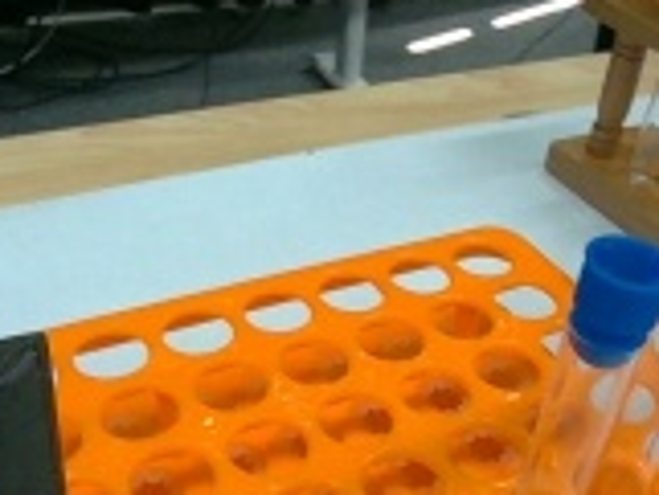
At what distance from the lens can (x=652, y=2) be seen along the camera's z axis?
0.37 meters

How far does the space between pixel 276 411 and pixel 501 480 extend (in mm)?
55

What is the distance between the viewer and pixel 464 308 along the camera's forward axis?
0.25 metres

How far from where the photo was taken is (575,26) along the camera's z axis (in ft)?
7.99

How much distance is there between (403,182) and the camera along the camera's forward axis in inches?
15.90

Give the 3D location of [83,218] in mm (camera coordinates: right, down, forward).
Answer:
(-96, -10, 367)

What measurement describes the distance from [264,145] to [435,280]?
0.526 ft

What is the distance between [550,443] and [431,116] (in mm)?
361

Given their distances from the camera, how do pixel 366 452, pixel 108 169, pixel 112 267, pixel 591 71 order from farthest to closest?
pixel 591 71, pixel 108 169, pixel 112 267, pixel 366 452

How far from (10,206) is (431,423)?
0.23m

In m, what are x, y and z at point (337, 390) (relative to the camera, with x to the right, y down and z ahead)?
(0.002, 0.035, 0.218)

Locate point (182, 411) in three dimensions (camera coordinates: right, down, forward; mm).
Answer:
(-34, 39, 210)

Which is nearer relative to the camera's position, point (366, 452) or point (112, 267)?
point (366, 452)

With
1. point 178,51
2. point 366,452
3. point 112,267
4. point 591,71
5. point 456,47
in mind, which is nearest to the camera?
point 366,452

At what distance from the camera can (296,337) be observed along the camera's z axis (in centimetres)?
23.4

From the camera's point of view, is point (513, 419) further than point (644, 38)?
No

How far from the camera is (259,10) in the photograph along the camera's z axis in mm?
2333

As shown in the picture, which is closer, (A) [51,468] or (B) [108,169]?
(A) [51,468]

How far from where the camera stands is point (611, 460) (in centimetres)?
18.2

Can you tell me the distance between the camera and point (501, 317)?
0.805ft

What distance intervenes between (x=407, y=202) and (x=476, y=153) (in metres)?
0.06

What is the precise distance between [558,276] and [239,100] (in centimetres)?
169.9

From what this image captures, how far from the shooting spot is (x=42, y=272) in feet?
1.10
